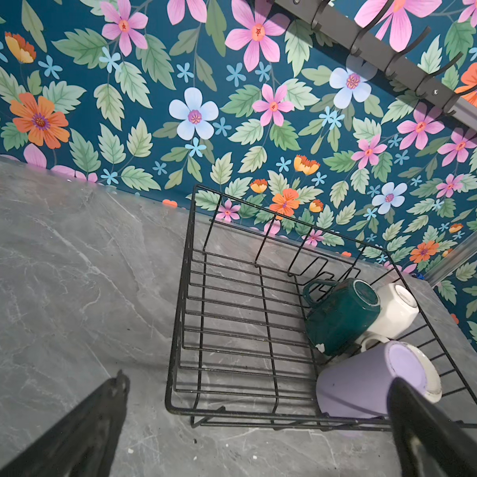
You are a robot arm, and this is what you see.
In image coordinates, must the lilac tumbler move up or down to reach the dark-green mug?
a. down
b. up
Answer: b
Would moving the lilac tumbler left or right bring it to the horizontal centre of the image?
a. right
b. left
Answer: b
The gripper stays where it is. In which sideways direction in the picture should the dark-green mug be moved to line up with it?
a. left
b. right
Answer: a
